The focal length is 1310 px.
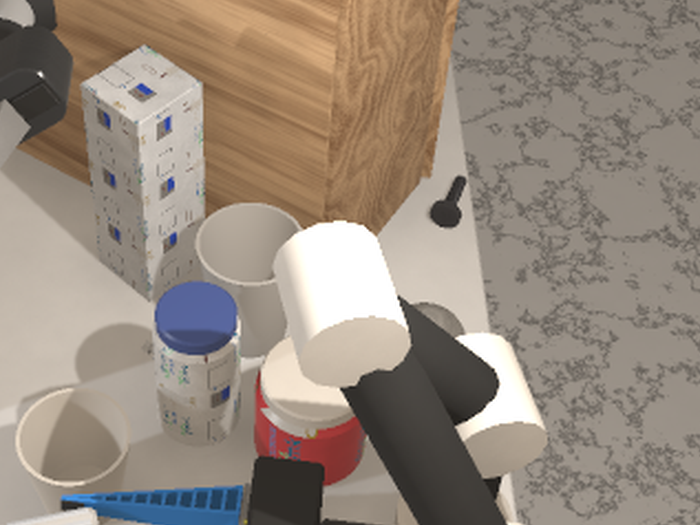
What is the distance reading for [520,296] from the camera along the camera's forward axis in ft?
7.340

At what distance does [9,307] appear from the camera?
1138 millimetres

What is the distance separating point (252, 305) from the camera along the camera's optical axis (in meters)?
1.053

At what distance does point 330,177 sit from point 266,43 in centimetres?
12.8

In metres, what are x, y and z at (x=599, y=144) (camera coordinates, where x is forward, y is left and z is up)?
(2.492, -0.463, 0.221)

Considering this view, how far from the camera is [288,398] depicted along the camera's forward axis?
0.984 meters

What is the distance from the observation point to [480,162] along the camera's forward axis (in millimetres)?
2441

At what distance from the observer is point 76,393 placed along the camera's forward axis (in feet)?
3.233

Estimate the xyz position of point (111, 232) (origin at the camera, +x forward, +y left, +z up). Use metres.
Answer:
(1.128, 0.206, 0.025)

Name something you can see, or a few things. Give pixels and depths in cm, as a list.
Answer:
- box [146,168]: 103.2 cm

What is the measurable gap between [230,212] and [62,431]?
22.4cm

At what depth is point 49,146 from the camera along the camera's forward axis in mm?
1232

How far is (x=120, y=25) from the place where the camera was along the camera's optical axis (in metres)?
1.056
